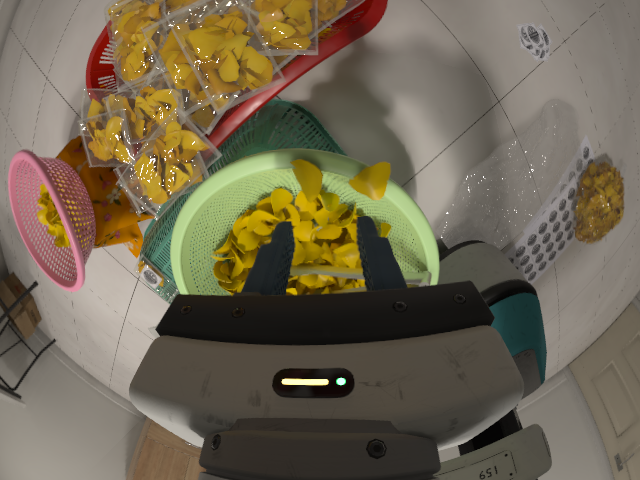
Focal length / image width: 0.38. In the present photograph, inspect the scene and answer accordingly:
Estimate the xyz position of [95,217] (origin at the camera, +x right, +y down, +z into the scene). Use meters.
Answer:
(-0.408, -0.041, 0.306)

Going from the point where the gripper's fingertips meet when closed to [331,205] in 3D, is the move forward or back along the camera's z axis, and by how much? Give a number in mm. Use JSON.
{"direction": "forward", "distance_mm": 122}

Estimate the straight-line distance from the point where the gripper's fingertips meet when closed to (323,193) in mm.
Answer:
138

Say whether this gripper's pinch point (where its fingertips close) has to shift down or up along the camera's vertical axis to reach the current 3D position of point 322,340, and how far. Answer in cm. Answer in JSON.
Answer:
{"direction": "down", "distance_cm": 3.3}

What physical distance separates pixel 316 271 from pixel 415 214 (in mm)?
149

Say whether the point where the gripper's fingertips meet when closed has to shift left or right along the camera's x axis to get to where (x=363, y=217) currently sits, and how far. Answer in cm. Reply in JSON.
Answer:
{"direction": "right", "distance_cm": 2.4}

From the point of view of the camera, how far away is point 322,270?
0.306 m

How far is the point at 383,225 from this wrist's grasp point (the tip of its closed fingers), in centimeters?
14.1

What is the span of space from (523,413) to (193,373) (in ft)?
7.487

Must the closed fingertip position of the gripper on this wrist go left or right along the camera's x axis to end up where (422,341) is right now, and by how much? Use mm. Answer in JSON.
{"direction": "right", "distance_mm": 23}

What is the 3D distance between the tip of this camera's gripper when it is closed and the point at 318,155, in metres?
0.069

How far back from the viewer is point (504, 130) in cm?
33.3

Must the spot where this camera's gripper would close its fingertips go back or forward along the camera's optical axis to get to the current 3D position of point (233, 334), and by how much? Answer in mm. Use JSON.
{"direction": "back", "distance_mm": 99}

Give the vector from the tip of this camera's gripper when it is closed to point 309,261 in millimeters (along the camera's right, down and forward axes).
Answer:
(-17, 34, 158)

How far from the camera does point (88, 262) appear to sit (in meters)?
0.533

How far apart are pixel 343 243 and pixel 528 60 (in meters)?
0.517

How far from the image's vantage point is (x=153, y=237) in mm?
383

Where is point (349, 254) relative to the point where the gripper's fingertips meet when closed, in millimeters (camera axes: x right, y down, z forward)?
(35, 25, 152)

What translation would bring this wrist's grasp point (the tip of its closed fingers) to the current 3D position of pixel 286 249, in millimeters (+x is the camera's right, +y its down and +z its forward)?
(-22, 11, -29)

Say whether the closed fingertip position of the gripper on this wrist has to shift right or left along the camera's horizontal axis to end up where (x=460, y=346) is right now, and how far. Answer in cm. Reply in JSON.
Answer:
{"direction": "right", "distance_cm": 3.3}
